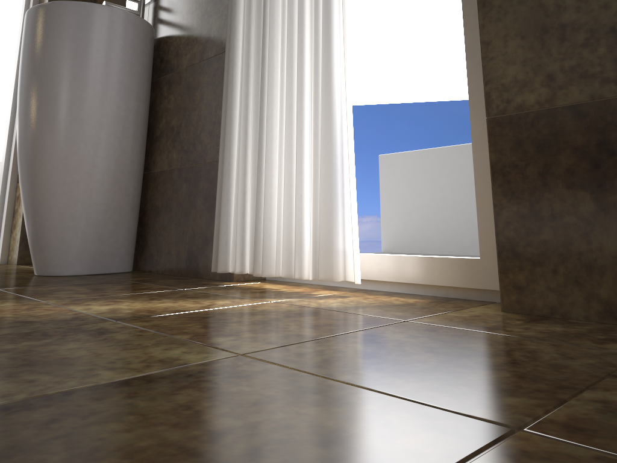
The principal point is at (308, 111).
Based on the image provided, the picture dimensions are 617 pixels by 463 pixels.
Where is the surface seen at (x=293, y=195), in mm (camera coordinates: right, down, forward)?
(-37, 209, 1305)

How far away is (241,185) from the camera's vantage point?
1.43m

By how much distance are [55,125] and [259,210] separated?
0.79 m

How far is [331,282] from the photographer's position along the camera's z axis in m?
1.39

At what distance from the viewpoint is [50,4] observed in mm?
1760

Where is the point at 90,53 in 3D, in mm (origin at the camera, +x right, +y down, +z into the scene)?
(-727, -195, 1739)

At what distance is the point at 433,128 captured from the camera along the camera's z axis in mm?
15520

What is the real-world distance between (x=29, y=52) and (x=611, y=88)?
1.70 meters

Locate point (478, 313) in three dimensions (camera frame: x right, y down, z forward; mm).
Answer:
(301, 356, 920)

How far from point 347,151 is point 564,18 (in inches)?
21.6

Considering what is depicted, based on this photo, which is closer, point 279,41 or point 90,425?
point 90,425

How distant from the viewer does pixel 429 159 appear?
4.07m

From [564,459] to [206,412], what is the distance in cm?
26

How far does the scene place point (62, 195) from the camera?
1671 millimetres

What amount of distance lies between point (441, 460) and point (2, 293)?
1218mm

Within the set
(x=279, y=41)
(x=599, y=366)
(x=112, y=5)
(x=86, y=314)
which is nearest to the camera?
(x=599, y=366)

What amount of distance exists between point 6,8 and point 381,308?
2.67 meters

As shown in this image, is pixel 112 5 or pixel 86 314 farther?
pixel 112 5

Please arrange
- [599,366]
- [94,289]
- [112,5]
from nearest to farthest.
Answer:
[599,366] < [94,289] < [112,5]

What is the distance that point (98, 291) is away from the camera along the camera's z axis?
1.26 meters

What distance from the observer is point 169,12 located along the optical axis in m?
2.02

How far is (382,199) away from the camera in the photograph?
433cm
